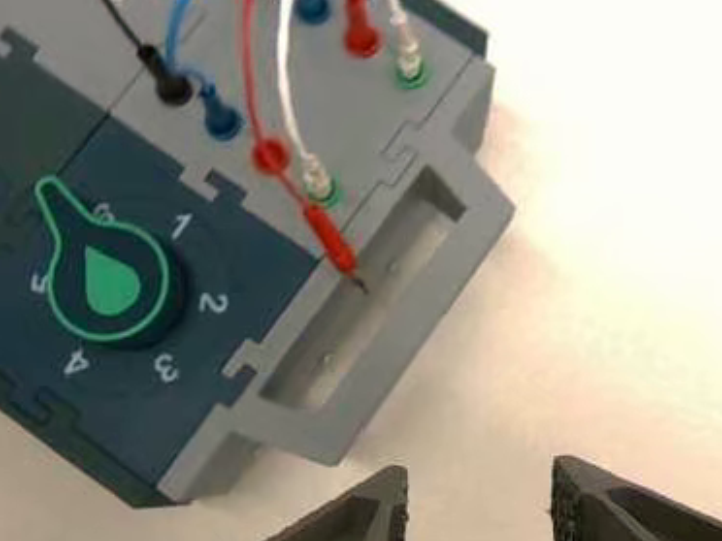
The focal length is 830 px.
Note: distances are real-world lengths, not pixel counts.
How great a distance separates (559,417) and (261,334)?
0.496 ft

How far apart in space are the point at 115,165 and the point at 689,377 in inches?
10.35

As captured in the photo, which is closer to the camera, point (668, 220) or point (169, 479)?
point (169, 479)

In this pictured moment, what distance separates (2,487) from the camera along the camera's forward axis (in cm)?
38.2

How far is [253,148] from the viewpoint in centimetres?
31.6

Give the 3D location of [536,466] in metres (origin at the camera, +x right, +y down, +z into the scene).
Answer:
(0.080, 0.090, 0.366)

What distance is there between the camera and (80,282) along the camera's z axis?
28.9cm

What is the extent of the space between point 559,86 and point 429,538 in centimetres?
22.5

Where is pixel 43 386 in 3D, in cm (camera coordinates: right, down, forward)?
(-11.2, 4.2, 30.2)

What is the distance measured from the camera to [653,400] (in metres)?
0.368

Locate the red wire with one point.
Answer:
(249, 45)

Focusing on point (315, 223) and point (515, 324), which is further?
point (515, 324)

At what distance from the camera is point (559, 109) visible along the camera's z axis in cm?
40.3

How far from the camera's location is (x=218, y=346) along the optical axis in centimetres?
30.1

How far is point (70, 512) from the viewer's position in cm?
37.7

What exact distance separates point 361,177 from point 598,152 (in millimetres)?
144

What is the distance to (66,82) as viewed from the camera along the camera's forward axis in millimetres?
329

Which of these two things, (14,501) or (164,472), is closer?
(164,472)
